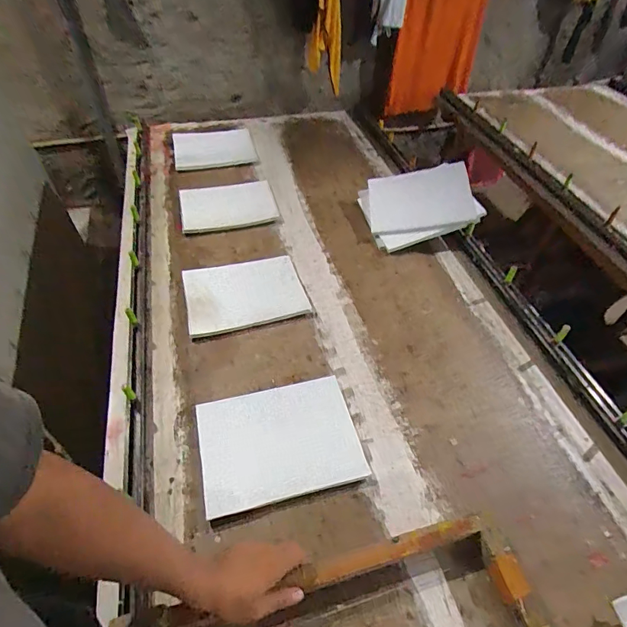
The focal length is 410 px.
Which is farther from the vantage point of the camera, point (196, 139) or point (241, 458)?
point (196, 139)

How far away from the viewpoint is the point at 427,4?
1.734m

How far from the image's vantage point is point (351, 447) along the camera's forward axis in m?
0.714

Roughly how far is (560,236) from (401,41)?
3.521 feet

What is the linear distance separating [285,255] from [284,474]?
1.717 ft

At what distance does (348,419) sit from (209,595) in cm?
35.2

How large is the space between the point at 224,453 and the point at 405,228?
2.269 ft

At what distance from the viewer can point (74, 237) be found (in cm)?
189.3

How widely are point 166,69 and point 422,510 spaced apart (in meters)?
1.786

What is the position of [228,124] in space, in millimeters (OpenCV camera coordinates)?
(-286, -633, 1384)

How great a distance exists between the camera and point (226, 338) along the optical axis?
0.863m

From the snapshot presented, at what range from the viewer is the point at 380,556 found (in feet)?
1.900

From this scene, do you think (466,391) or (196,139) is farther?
(196,139)

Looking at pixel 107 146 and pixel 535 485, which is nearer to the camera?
pixel 535 485

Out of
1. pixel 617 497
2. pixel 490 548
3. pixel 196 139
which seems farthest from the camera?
pixel 196 139

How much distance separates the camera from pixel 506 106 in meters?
1.666

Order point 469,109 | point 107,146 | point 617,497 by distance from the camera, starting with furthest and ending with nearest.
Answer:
point 107,146 → point 469,109 → point 617,497

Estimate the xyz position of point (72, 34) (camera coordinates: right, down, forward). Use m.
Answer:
(-0.843, -0.977, 1.444)

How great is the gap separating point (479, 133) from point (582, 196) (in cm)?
55.5

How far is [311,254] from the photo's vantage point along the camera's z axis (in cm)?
103.9

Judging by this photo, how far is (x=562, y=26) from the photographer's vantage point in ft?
6.727

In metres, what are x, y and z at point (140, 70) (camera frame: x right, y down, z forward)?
(-0.682, -0.960, 1.630)

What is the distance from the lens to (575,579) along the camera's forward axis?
60.7 centimetres
